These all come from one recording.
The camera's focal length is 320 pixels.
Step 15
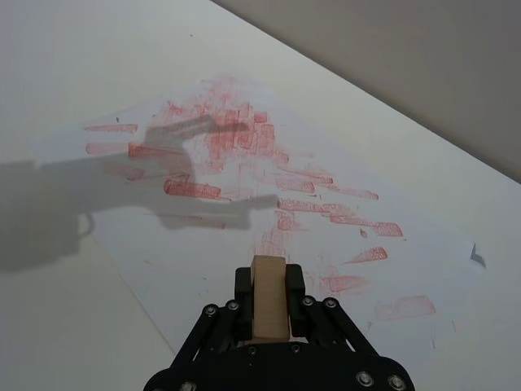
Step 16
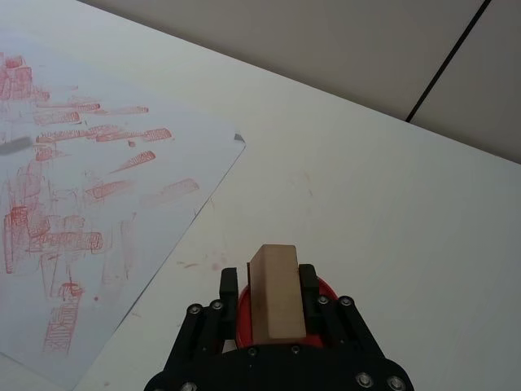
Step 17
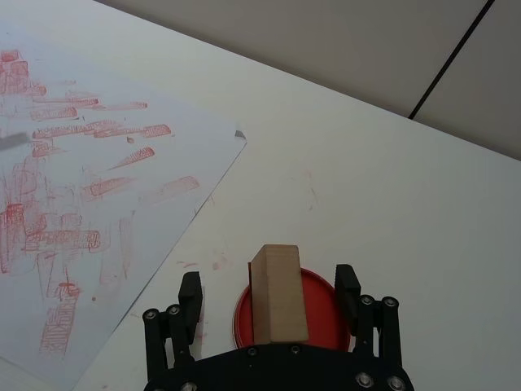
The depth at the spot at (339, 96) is 0.312 metres.
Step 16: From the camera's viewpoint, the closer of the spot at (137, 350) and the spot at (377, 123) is the spot at (137, 350).
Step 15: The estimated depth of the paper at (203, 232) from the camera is 0.246 metres.
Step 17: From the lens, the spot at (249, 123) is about 0.275 metres away.
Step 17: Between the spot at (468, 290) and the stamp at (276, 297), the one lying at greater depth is the spot at (468, 290).
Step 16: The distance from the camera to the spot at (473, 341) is 0.202 metres.
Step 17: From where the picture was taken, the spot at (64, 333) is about 0.169 metres away.
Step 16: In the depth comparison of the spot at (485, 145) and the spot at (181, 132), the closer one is the spot at (181, 132).
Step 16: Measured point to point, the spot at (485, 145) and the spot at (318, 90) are 0.170 metres apart.
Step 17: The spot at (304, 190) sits 0.246 metres from the camera.
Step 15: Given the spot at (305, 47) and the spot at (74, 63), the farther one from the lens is the spot at (305, 47).
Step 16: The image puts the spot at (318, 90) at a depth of 0.321 metres.
